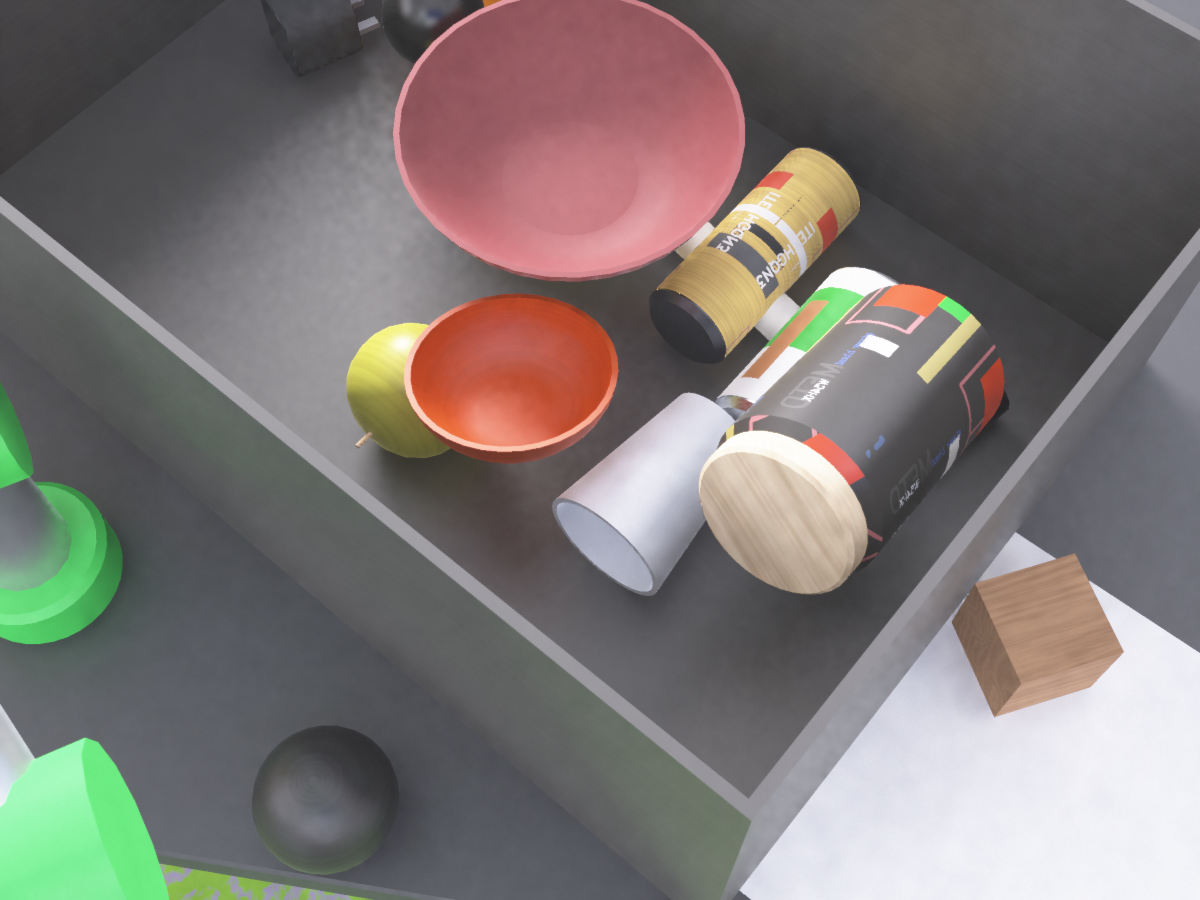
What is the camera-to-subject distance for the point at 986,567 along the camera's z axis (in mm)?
735

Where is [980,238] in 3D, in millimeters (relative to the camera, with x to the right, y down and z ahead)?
(217, -121, 820)

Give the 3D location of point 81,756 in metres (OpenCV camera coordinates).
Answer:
(-0.131, 0.078, 0.365)

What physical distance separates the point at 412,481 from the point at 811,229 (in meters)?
0.258

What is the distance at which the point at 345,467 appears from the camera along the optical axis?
0.775m

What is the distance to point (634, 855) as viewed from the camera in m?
0.657

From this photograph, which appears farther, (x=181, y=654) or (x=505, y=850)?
(x=181, y=654)

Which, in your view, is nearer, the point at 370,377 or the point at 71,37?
the point at 370,377

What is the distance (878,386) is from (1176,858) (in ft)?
0.913

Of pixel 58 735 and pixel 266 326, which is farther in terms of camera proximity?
pixel 266 326

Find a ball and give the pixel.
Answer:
[325,799]

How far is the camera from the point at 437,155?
2.428 ft

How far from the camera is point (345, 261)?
836 mm

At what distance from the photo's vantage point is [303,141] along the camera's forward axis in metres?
0.877

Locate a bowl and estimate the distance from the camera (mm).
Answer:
[511, 377], 733 mm

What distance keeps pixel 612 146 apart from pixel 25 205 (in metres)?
0.360

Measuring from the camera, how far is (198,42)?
0.914 meters

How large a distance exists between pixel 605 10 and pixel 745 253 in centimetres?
14.7

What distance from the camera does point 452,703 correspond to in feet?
2.275
